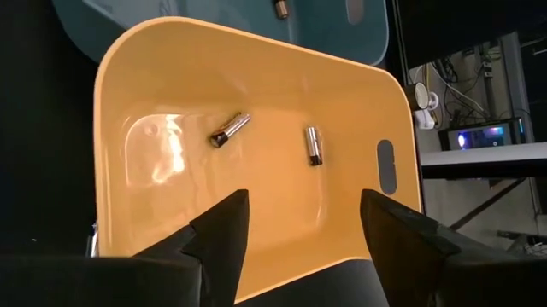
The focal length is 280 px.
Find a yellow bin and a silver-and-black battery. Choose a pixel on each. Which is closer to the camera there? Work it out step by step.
Yellow bin: at (191, 71), depth ≈ 20.0 cm
Silver-and-black battery: at (312, 136), depth ≈ 34.7 cm
Comparison: 20.0 < 34.7
Closer to the camera: yellow bin
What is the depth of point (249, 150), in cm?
30.3
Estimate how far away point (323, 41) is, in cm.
32.4
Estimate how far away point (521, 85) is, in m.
2.14
